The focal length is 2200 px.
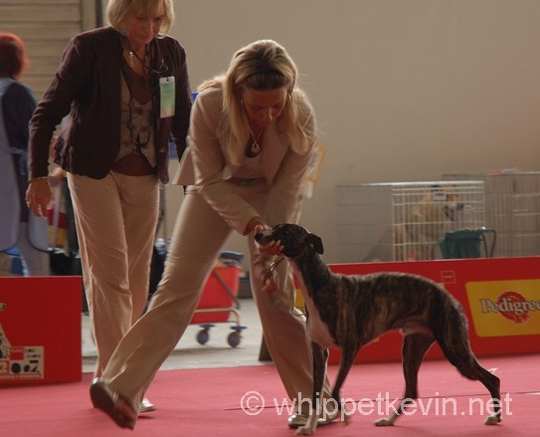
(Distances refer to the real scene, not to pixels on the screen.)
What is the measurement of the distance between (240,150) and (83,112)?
4.51ft

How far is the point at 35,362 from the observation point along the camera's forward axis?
970 centimetres

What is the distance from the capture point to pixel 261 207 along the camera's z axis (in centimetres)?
686

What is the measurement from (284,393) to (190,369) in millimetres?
1989

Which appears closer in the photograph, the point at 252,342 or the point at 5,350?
the point at 5,350

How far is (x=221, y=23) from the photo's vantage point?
18.8m

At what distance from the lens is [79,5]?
1809 cm

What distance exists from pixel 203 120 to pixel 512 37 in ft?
46.4

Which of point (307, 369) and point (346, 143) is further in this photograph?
point (346, 143)

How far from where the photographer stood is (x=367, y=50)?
778 inches

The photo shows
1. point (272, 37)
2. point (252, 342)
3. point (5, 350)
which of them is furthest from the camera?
point (272, 37)

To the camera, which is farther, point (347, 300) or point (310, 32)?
point (310, 32)

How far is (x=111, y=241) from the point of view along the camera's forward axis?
7.84m

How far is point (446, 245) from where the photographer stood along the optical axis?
17.0 metres

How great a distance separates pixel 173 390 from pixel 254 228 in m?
2.67

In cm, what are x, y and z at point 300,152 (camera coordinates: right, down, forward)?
(9, -20, 664)

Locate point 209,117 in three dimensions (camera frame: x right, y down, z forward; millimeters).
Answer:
(-183, -302, 6624)

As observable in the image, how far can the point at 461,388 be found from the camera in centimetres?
851

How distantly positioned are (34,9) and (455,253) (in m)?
4.03

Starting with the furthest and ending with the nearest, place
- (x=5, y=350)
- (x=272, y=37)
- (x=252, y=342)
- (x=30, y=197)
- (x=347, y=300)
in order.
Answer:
(x=272, y=37), (x=252, y=342), (x=5, y=350), (x=30, y=197), (x=347, y=300)

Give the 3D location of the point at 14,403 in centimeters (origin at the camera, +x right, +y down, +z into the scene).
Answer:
(-99, 72, 852)

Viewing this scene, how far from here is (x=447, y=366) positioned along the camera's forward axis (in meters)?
10.1

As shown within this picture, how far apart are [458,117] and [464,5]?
1.03 m
